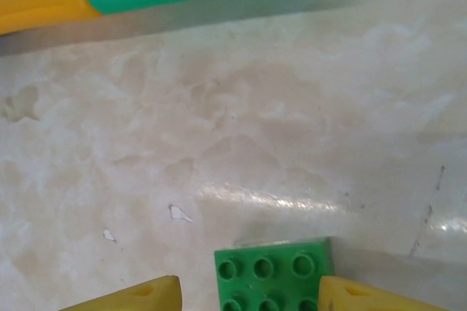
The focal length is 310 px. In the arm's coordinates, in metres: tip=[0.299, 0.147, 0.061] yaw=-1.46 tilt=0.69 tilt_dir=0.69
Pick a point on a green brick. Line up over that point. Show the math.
Green brick: pixel (273, 288)
Going straight down, the gripper lands at: (281, 272)
Offset right in the image ≈ -0.003 m
Offset up in the image ≈ -0.007 m
Image right, in the arm's axes = (cos(yaw), sin(yaw)) = (cos(-1.46), sin(-1.46)) = (0.111, -0.994)
Image up, in the arm's axes = (-sin(yaw), cos(yaw)) = (0.994, 0.111)
Move = offset right · image right + offset up · image up = -0.003 · (0.111, -0.994) + (-0.007) · (0.994, 0.111) = (-0.007, 0.002) m
New position = tip + move = (0.299, 0.147) + (-0.007, 0.002) = (0.292, 0.149) m
Distance to move = √((-0.007)² + 0.002²) = 0.007 m
Lined up before the move (within 0.02 m)? 0.007 < 0.02, so yes
